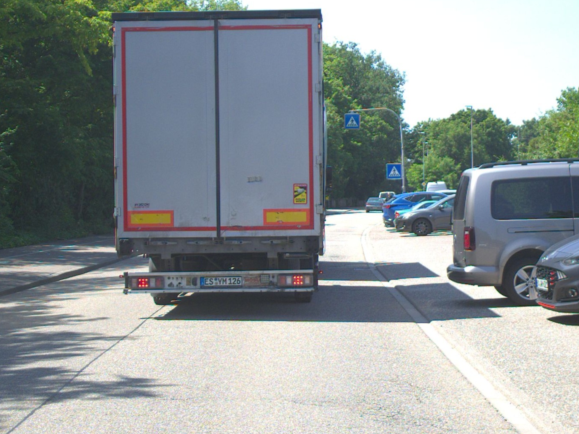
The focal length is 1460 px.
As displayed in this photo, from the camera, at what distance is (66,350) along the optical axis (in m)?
14.3

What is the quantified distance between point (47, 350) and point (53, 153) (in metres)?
36.0

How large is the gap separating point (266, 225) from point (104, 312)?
3.08 metres

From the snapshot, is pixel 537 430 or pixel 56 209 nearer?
pixel 537 430

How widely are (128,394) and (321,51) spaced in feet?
23.7

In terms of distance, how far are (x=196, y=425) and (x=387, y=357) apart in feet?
13.9

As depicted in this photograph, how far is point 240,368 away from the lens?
498 inches

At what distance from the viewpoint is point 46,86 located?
4863 cm

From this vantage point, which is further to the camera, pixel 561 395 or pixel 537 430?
pixel 561 395

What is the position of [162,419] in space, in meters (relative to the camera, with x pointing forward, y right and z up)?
(9.82, -0.85, -1.35)

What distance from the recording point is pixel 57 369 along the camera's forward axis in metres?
12.7

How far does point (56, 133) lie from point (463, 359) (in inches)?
1464

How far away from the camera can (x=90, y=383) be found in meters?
11.7

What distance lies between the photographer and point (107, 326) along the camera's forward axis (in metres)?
17.1

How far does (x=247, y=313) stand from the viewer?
18318 millimetres

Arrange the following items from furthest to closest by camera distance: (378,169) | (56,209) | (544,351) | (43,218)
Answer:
1. (378,169)
2. (56,209)
3. (43,218)
4. (544,351)

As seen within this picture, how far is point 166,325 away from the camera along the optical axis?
666 inches

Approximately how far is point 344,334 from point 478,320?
212 centimetres

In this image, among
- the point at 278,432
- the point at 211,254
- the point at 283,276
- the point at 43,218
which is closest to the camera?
the point at 278,432

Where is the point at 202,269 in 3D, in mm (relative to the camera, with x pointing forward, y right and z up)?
(19958, -1187, -717)

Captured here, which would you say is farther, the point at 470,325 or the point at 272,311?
the point at 272,311

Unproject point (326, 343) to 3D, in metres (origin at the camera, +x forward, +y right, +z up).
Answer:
(14.78, 0.37, -1.27)

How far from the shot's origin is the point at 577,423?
9.75 meters
